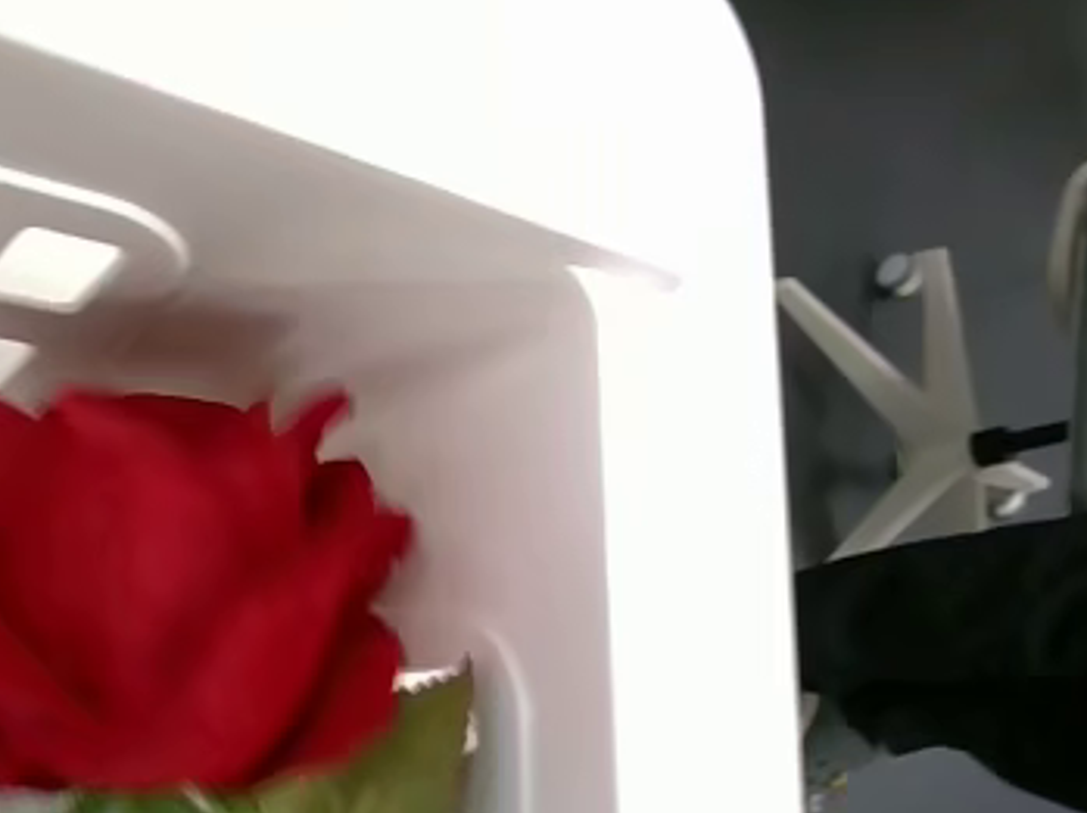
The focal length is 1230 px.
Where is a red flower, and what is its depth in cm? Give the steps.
Position in the image: (94, 593)
Opposite edges: (121, 397), (121, 789)
Size in the image = 789 - 397 = 392 px
Actual size: about 6.2 cm
Distance from the camera = focal length * actual size / size in the image = 1230 * 6.2 / 392 = 19.5 cm
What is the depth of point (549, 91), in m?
0.360
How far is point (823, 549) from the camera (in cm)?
169.8
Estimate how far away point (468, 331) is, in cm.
20.3
